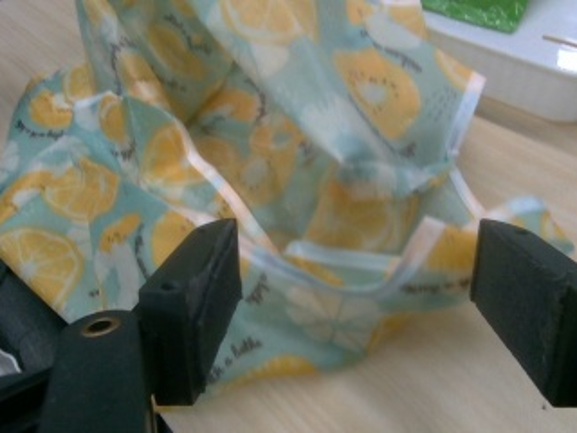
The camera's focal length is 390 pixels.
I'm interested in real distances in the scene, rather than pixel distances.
1. How far is point (293, 287) away from point (332, 349)?
approximately 3.7 centimetres
2. How far is point (384, 165) away from point (33, 44)?
approximately 41.5 centimetres
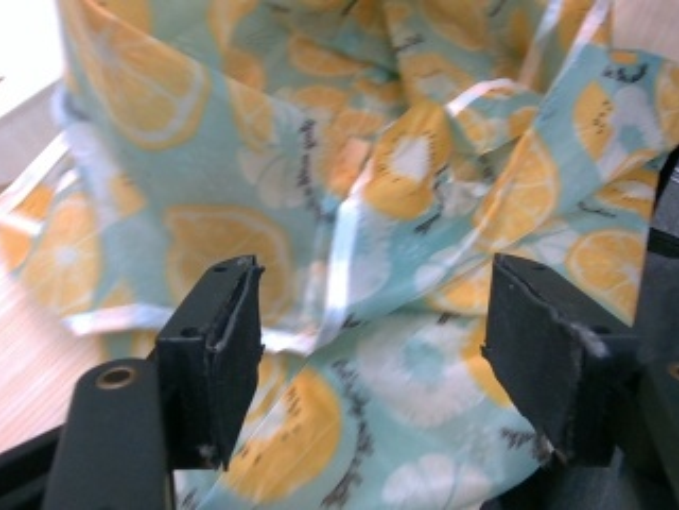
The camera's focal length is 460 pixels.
3. How far is point (469, 243) away from point (550, 190)?
approximately 4.3 centimetres
4. How far is point (616, 232) away from point (266, 351)?
approximately 15.0 centimetres
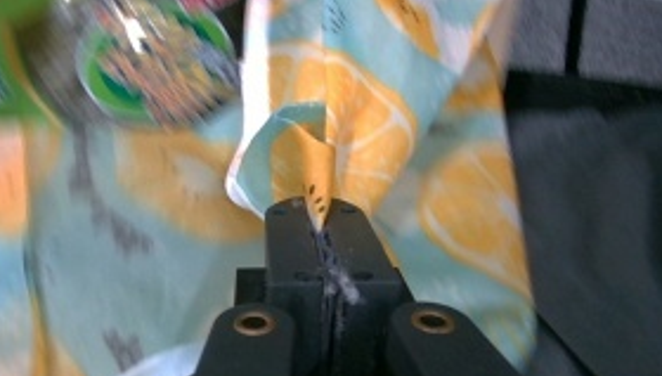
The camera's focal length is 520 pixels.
5. How far is point (339, 214) away from point (450, 86)?
approximately 7.3 centimetres
6. How far is point (287, 341) away from point (377, 249)?
approximately 2.9 centimetres
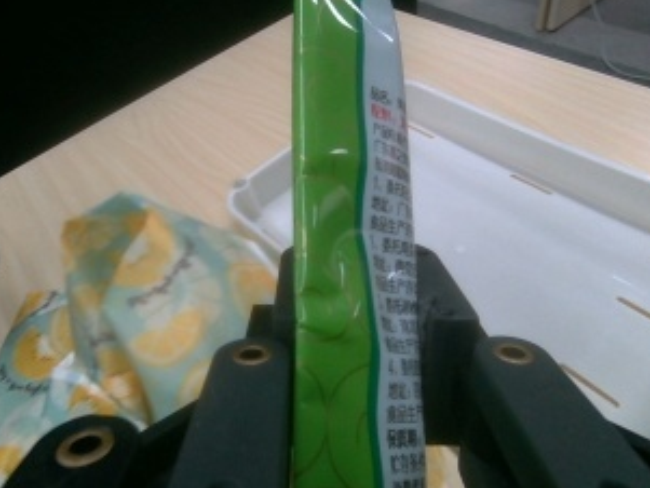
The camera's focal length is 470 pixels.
7. How far is point (288, 381) away from point (24, 147)?
approximately 81.8 centimetres
8. How far is point (448, 327) away from point (378, 154)?
approximately 3.1 centimetres
